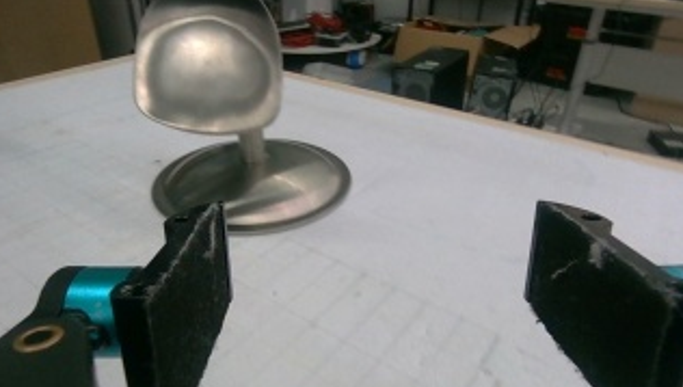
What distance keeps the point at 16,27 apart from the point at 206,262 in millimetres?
1988

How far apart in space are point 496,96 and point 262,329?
167.5 cm

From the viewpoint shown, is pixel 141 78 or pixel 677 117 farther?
pixel 677 117

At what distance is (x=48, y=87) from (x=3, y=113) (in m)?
0.087

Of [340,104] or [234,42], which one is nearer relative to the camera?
[234,42]

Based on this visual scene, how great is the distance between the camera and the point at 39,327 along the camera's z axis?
0.062 m

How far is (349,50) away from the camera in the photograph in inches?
117.43

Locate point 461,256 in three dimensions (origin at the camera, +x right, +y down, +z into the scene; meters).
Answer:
(0.070, 0.037, 0.277)

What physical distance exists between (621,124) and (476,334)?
2301 millimetres

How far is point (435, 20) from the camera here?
2858 mm

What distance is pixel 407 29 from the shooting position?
268.3 centimetres

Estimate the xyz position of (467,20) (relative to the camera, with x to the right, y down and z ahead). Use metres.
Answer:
(0.833, -1.141, 3.175)

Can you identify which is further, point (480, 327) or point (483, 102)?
point (483, 102)

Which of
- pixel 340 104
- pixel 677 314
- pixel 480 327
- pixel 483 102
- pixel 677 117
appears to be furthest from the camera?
pixel 677 117

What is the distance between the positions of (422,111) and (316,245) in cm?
25.3

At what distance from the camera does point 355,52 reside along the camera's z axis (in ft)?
9.997

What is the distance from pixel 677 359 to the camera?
0.066 metres

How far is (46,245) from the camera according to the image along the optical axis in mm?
280

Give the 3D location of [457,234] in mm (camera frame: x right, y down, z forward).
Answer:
(72, 26, 296)

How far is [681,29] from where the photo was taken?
2.006 m

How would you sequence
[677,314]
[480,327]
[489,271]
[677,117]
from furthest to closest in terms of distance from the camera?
1. [677,117]
2. [489,271]
3. [480,327]
4. [677,314]

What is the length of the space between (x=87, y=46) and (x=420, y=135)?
182.8 centimetres

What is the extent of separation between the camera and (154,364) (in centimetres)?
6.7
